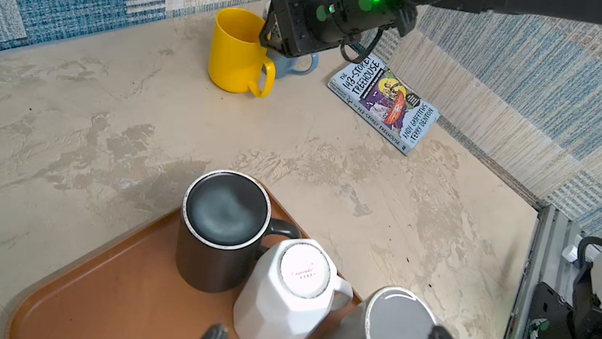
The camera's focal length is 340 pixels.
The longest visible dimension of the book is 195 mm.
